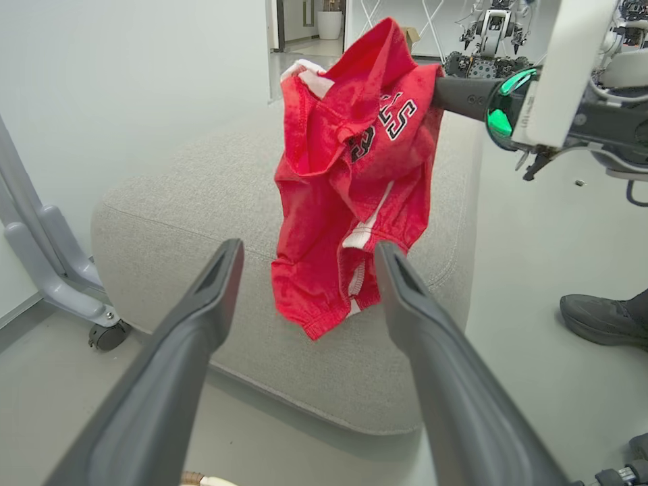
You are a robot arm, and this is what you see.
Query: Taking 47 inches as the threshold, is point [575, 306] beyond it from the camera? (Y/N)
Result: N.
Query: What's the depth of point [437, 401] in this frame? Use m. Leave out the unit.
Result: 0.07
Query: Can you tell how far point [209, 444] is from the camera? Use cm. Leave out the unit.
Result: 51
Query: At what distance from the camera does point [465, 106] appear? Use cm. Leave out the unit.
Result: 22
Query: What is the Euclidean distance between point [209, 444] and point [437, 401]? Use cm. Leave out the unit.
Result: 56
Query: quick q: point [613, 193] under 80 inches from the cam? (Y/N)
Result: Y.
